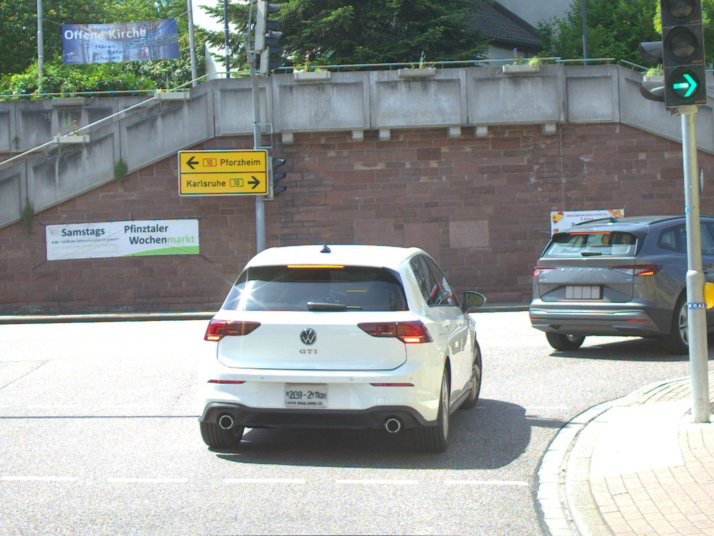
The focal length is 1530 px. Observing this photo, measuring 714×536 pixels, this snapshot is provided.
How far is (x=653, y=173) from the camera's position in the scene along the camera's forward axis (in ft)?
116

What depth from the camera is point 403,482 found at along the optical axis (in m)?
9.65

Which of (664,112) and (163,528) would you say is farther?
(664,112)

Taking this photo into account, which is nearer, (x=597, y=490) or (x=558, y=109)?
(x=597, y=490)

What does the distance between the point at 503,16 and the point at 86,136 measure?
56.8 ft

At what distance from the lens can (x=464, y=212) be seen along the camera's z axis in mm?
35202

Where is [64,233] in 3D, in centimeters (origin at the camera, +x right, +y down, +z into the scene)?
(-672, -77, 3495)

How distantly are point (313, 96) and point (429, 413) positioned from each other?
24.9m

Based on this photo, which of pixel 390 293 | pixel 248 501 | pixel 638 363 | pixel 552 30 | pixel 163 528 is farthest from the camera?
pixel 552 30

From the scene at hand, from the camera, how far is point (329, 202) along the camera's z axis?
35095mm

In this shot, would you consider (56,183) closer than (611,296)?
No

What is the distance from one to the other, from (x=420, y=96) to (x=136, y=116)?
7.54 m

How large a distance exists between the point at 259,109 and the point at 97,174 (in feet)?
13.1

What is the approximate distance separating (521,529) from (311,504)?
4.41 feet

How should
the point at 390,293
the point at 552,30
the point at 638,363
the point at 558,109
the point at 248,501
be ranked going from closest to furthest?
the point at 248,501, the point at 390,293, the point at 638,363, the point at 558,109, the point at 552,30

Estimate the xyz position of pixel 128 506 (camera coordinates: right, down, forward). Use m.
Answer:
(-1.32, 1.37, 8.79)

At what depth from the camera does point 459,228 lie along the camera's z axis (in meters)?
35.2

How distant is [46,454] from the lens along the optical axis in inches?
429

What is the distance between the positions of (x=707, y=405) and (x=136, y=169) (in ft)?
76.5

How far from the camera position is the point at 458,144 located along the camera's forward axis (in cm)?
3518

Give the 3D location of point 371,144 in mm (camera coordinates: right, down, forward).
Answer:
(323, -2806, 35126)

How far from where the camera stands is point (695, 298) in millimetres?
17760

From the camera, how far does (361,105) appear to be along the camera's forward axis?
34477 millimetres
